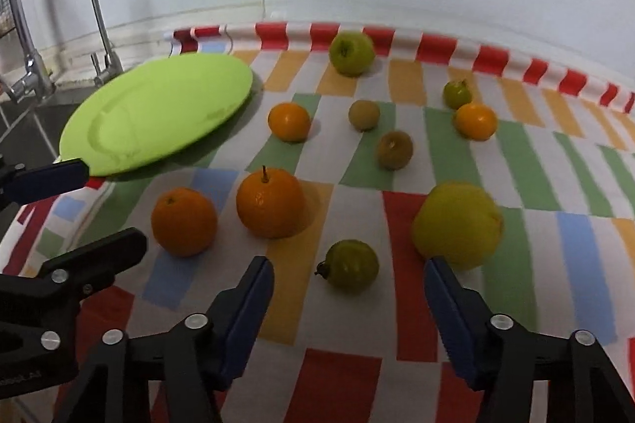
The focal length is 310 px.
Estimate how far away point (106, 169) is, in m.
0.18
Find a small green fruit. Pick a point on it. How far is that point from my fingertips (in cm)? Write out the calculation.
Where the fingertips would meet: pixel (351, 263), depth ≈ 12.9 cm
Small green fruit: pixel (350, 53), depth ≈ 29.6 cm
Forward = object depth - fingertip depth = 29.6 - 12.9 = 16.7 cm
Right of the fingertips ≈ 0.1 cm
Down from the fingertips ≈ -16.5 cm
Total distance = √(forward² + right² + down²) = √(16.7² + 0.1² + (-16.5)²) = 23.5 cm
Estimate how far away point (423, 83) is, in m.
0.32
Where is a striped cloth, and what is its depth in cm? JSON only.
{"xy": [348, 389], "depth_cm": 11.8}
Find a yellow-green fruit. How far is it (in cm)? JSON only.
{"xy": [458, 224], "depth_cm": 14.1}
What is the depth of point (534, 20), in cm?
30.5
